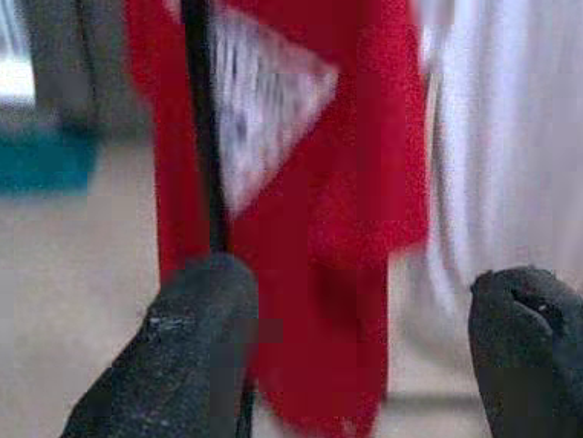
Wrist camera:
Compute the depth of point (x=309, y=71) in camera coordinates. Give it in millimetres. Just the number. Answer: 513
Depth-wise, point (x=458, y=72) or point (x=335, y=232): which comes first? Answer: point (x=335, y=232)
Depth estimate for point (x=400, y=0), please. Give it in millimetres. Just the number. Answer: 419
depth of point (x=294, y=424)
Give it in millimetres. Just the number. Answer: 799
